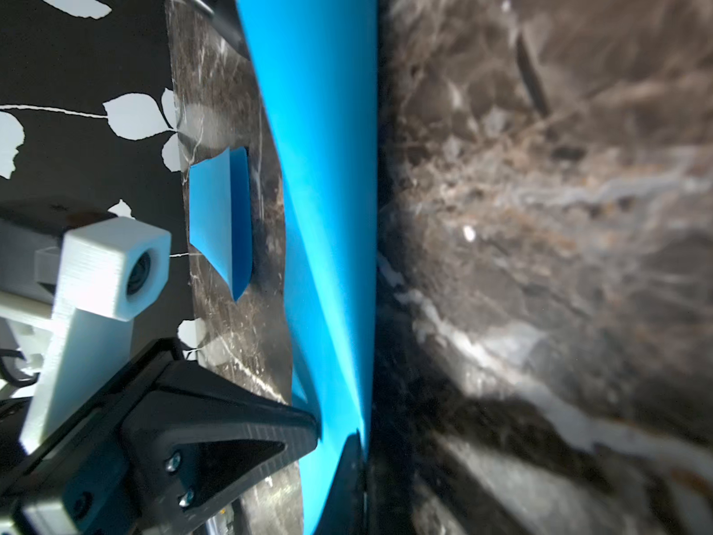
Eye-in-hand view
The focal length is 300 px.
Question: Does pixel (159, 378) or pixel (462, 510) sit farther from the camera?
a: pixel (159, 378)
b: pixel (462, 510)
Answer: a: pixel (159, 378)

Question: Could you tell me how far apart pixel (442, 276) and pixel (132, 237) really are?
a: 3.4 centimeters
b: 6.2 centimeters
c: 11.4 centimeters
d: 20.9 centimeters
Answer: c: 11.4 centimeters

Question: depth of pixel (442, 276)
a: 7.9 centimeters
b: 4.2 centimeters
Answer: a: 7.9 centimeters

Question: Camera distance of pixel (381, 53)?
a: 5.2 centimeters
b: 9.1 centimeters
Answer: b: 9.1 centimeters

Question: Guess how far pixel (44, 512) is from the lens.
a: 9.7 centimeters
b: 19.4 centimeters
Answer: a: 9.7 centimeters

